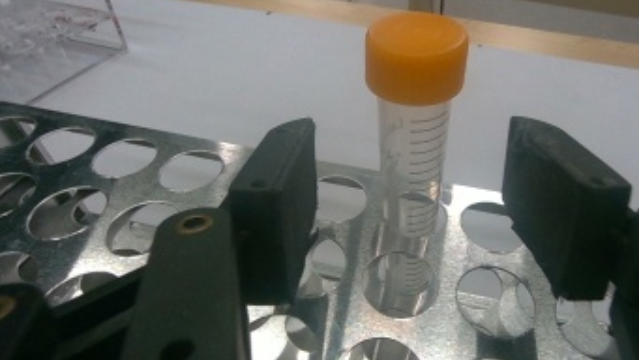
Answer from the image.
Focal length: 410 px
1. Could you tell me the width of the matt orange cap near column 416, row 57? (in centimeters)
2.0 cm
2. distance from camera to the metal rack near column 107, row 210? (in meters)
0.112 m
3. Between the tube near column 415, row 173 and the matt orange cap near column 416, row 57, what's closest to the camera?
the matt orange cap
